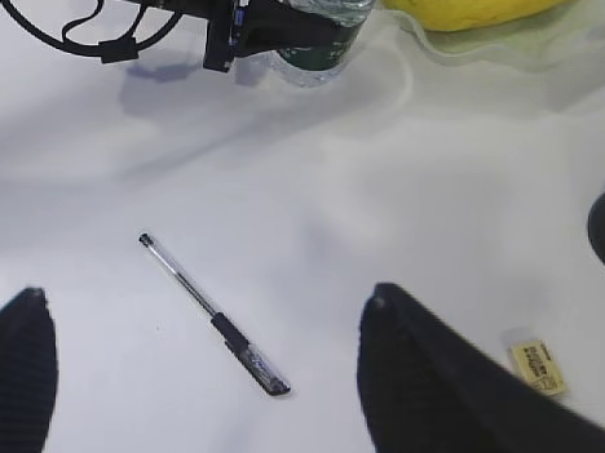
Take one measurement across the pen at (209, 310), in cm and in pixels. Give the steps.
Real span ≈ 15.3 cm
Endpoints: (142, 234), (283, 394)
Span in pixels = √((283 − 142)² + (394 − 234)²) = 213 px
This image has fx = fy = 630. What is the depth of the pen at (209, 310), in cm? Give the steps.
Depth = focal length × real span ÷ span in pixels = 630 × 15.3 ÷ 213 = 45.3 cm
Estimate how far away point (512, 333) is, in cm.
42.1
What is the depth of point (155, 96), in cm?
55.1
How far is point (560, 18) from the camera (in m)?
0.534
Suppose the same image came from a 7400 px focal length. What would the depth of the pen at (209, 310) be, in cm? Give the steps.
Depth = focal length × real span ÷ span in pixels = 7400 × 15.3 ÷ 213 = 531.5 cm
